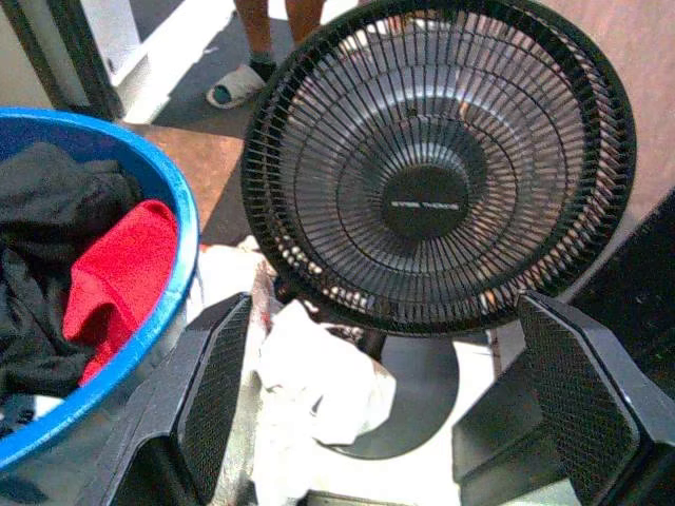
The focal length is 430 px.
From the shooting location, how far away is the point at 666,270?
305 mm

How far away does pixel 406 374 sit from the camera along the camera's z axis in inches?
29.35

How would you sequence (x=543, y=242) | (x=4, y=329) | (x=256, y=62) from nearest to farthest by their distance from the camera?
1. (x=4, y=329)
2. (x=543, y=242)
3. (x=256, y=62)

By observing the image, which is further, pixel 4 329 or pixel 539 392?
pixel 4 329

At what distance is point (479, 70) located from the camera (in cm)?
32.6

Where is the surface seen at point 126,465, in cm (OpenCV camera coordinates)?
(-3.1, 3.2, 6.2)

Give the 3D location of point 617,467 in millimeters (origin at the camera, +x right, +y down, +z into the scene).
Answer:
(46, 36, 70)

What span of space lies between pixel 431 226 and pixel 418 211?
0.02m

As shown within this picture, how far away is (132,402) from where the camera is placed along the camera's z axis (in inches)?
2.86

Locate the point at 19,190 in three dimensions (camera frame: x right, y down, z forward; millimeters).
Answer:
(-204, -37, 270)

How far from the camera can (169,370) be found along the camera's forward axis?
0.257ft

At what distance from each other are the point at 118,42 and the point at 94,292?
1.06 meters

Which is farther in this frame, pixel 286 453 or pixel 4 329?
pixel 286 453

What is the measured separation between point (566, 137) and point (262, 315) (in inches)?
18.62

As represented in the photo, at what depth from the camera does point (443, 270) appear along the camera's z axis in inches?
16.73

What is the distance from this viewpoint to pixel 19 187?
27.1 centimetres

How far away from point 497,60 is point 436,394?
57.9cm

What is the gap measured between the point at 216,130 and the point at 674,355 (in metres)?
1.05

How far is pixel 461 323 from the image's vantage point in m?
0.45

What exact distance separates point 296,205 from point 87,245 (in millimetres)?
179

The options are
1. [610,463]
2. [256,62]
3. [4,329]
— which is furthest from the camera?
[256,62]

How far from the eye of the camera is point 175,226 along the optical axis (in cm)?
30.6

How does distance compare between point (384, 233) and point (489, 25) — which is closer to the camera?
point (489, 25)
